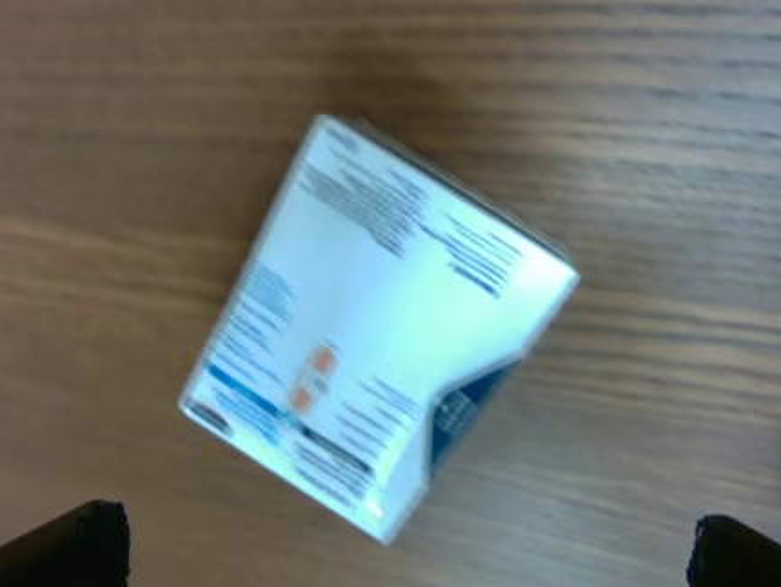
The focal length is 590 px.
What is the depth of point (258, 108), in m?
0.200
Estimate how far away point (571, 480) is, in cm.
21.0
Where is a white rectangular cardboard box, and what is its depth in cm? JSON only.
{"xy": [398, 295], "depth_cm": 16.8}
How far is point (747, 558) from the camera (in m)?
0.082
